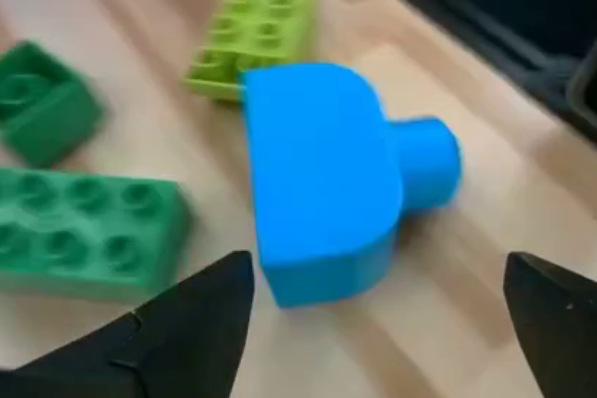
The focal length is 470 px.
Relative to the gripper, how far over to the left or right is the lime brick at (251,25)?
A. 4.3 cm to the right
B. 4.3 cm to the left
B.
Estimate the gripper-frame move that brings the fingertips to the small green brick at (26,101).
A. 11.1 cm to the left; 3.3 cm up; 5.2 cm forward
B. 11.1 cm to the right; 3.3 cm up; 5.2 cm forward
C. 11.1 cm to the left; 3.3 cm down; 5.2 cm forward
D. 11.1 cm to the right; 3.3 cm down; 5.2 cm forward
A.
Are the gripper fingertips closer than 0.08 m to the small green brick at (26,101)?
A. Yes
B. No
B.
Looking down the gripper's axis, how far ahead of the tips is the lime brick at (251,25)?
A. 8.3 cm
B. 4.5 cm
A.
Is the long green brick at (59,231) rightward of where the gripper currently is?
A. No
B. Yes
A.
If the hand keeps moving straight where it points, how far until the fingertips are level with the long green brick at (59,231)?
1.5 cm
